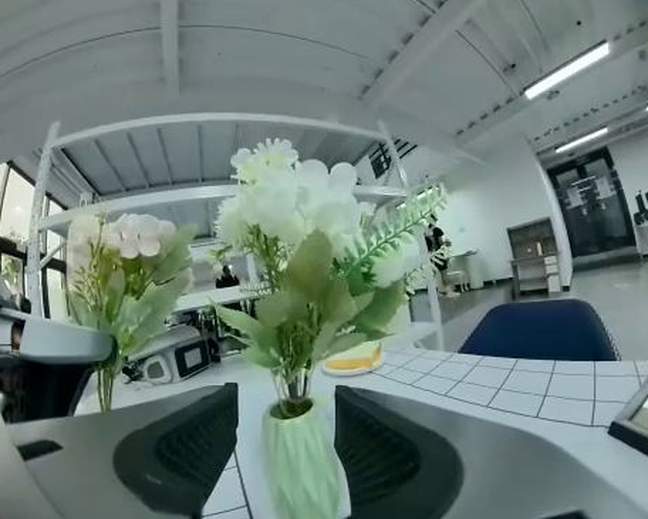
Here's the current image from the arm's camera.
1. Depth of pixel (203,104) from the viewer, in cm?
Around 148.6 centimetres
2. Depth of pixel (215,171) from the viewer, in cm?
Around 129.5 centimetres
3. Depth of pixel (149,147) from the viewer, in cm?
Around 86.6 centimetres
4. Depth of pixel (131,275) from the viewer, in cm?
Around 15.5 centimetres
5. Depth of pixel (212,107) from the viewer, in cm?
Around 152.3 centimetres
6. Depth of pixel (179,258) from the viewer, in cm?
Around 19.2 centimetres
